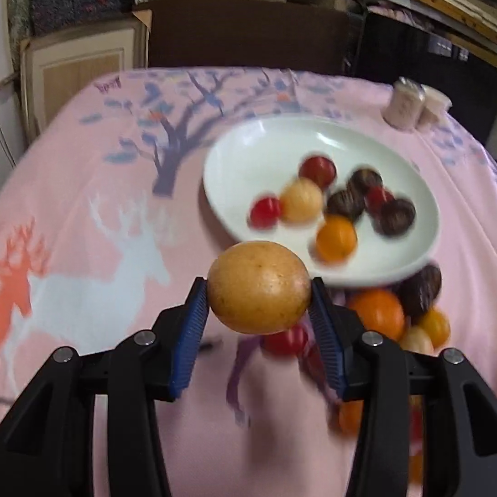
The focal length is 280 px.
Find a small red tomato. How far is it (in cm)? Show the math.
Position in the image: (318, 167)
Edges: (303, 161), (334, 179)
Span in pixels = √((334 - 303)² + (179 - 161)²) = 36 px
Real span ≈ 3.7 cm
Depth = focal length · real span / span in pixels = 280 · 3.7 / 36 = 28.8 cm
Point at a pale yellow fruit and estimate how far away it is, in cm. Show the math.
Position in the image: (257, 281)
Edges: (207, 287), (310, 287)
Span in pixels = 310 - 207 = 103 px
Real span ≈ 4.2 cm
Depth = focal length · real span / span in pixels = 280 · 4.2 / 103 = 11.4 cm
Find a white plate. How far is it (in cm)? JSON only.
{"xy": [260, 155], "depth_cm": 32.8}
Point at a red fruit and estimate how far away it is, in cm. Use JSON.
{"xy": [290, 342], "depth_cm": 17.4}
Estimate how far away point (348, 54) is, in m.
1.035
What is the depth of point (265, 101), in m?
0.462
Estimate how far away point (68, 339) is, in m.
0.162
